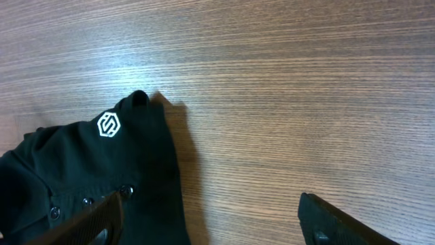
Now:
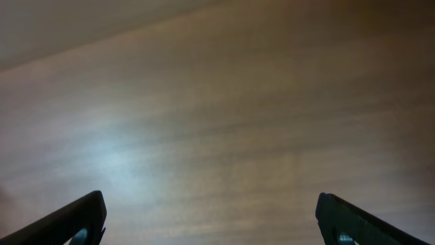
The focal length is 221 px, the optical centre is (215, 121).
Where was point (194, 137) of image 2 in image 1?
[269, 58]
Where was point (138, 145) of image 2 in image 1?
[166, 58]
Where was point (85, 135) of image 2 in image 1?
[82, 31]
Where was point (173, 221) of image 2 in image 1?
[211, 191]
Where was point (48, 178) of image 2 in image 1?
[33, 92]
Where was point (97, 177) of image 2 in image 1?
[99, 101]
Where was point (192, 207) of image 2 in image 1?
[245, 176]
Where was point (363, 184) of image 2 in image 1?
out of view
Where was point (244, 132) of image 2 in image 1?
[378, 61]
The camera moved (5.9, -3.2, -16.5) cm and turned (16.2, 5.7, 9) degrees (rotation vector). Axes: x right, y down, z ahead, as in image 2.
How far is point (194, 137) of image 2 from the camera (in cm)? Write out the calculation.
Match in image 1: (269, 58)
Lens distortion: small
Without the rotation = (269, 58) rotated by (-16.2, -5.7, -9) degrees = (239, 117)
Shift in x = 239 - 194 = 45 px
Pixels from centre = 239 - 215 = 24 px
Depth = (focal length × move right - pixels from centre × move ahead) / shift = (221 × 5.9 - 24 × (-16.5)) / 45 = (1303.9 - (-396)) / 45 = 1699.9 / 45 = 37.8 cm
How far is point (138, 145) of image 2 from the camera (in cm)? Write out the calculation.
Match in image 1: (166, 58)
Lens distortion: small
Without the rotation = (166, 58) rotated by (-16.2, -5.7, -9) degrees = (140, 131)
Shift in y = 131 - 145 = -14 px
Pixels from centre = 131 - 121 = 10 px
Depth = (focal length × move down - pixels from centre × move ahead) / shift = (221 × (-3.2) - 10 × (-16.5)) / (-14) = (-707.2 - (-165)) / (-14) = -542.2 / (-14) = 38.7 cm
